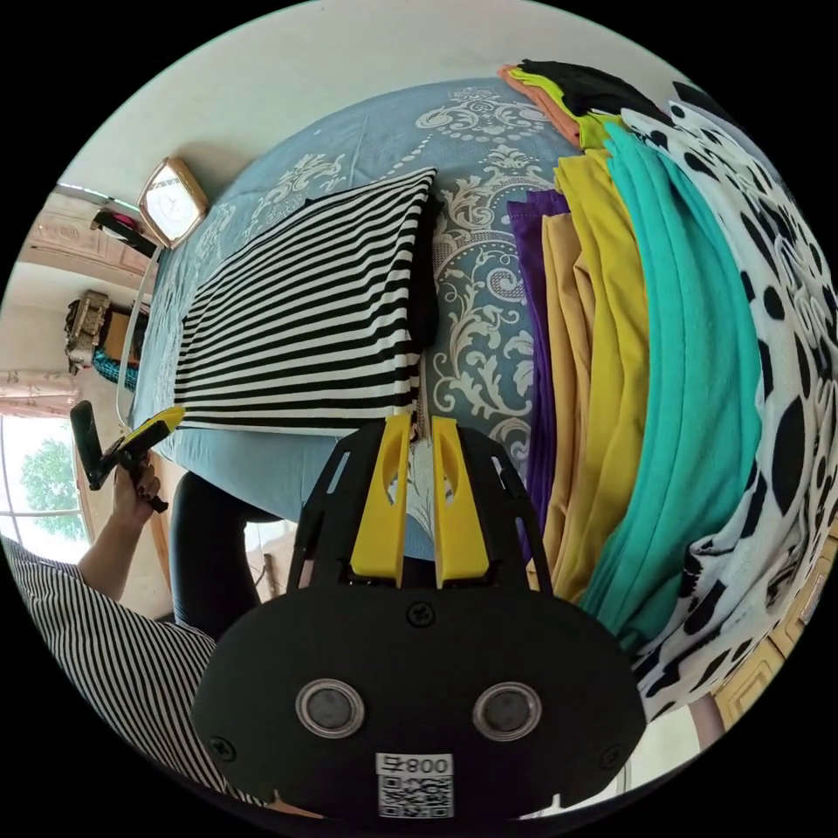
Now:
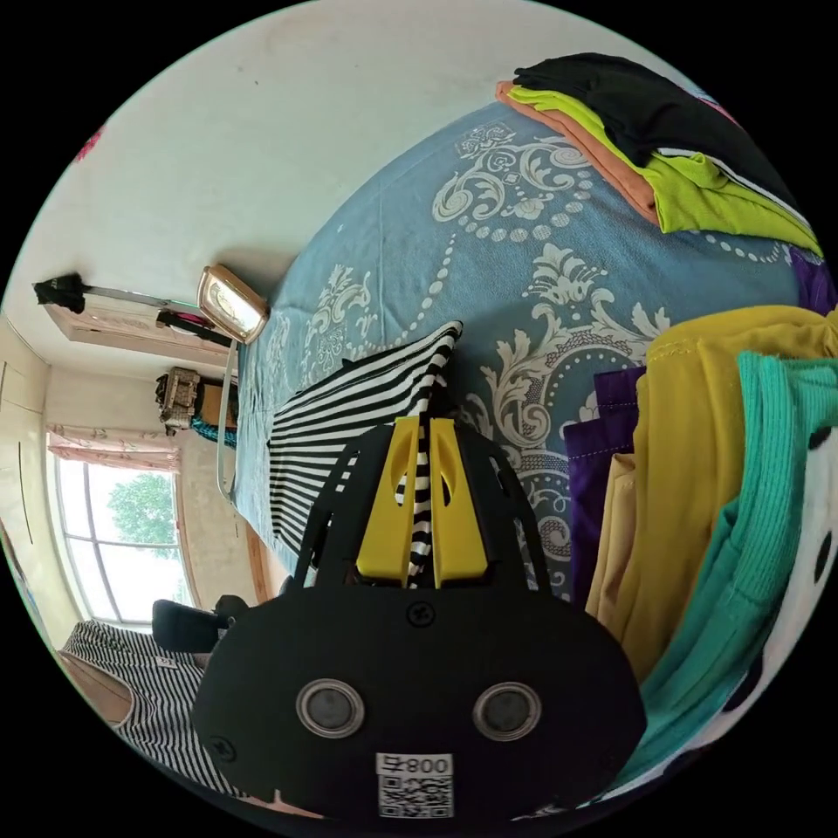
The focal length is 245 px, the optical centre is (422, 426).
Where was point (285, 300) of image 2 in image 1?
[232, 194]
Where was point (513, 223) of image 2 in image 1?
[480, 134]
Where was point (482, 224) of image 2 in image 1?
[455, 132]
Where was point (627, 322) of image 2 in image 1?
[549, 179]
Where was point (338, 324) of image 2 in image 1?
[298, 191]
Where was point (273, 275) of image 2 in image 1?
[225, 176]
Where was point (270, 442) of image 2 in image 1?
[186, 317]
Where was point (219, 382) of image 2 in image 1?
[127, 311]
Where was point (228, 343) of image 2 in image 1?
[151, 252]
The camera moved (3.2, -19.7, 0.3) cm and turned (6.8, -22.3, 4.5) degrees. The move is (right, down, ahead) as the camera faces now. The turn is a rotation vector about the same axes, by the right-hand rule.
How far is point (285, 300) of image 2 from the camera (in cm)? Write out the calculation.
Same point in image 1: (232, 194)
Lens distortion: too large to triangulate
Estimated depth: about 69.0 cm
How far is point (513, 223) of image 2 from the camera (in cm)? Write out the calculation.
Same point in image 1: (480, 134)
Lens distortion: too large to triangulate
Estimated depth: about 19.7 cm
